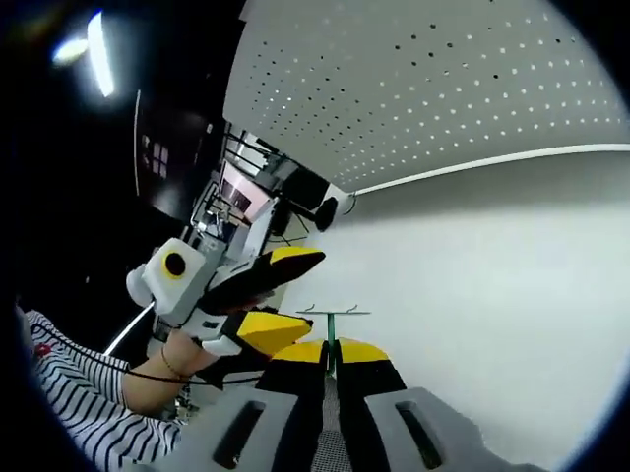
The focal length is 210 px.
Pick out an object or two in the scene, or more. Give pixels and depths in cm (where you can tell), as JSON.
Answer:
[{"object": "pegboard", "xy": [423, 88], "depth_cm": 17.3}, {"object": "hook", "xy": [331, 323]}, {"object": "table", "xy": [512, 295]}]

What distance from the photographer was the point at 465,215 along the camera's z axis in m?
0.236

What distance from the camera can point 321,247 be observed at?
539mm

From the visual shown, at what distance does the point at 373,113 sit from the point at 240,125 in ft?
0.968

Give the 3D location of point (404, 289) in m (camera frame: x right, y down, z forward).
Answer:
(0.108, 0.068, 0.275)

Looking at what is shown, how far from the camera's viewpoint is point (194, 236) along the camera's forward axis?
509.3 cm

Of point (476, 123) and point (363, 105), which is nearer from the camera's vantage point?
point (476, 123)

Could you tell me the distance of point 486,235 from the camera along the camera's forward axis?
0.651 ft

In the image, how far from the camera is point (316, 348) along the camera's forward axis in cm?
9.4

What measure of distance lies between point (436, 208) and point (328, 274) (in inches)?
10.48

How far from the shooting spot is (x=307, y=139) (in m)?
0.361

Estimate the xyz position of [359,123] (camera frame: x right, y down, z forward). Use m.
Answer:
(0.049, -0.179, 0.276)

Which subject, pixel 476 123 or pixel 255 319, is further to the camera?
pixel 476 123

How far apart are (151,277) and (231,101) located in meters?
0.344

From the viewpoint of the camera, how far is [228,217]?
177.56 inches

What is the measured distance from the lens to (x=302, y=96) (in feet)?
0.846

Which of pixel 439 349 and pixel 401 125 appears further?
pixel 401 125

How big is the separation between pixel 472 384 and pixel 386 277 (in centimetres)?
20.7
